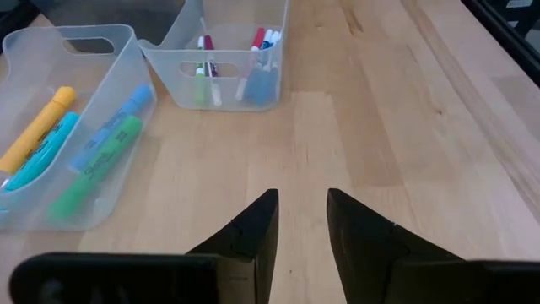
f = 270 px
Would a gripper starting at the left edge of the image have more or less risk of hitting the yellow marker @ (x=25, y=144) than one at the right edge?
(A) less (B) more
-> B
Would a small rightward step of the gripper, as seen by the wrist camera, shrink its side-to-side gap to the teal Sharpie marker @ (x=40, y=160)?
(A) yes (B) no
-> B
Turn this photo upside down. Is the yellow marker @ (x=25, y=144) then to the left or right of the gripper?
(A) left (B) right
-> B
Would the teal Sharpie marker @ (x=40, y=160) have to move leftward in the picture to reach its centre?
(A) yes (B) no
-> B
